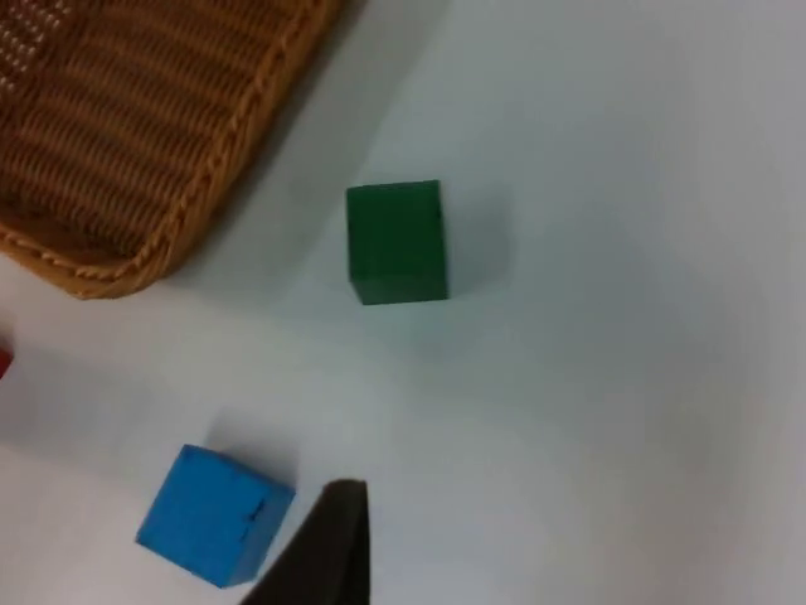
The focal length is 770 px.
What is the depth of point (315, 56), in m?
0.46
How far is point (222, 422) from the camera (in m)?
0.42
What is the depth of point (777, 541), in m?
0.37
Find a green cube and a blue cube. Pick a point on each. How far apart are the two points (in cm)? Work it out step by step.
Green cube: at (397, 243), depth: about 38.3 cm
Blue cube: at (215, 514), depth: about 35.6 cm
Gap in the image plane: about 15.3 cm
Depth gap = 38.3 - 35.6 = 2.7 cm
Distance = sqrt(gap in the image plane^2 + depth gap^2) = sqrt(15.3^2 + 2.7^2) = 15.5 cm
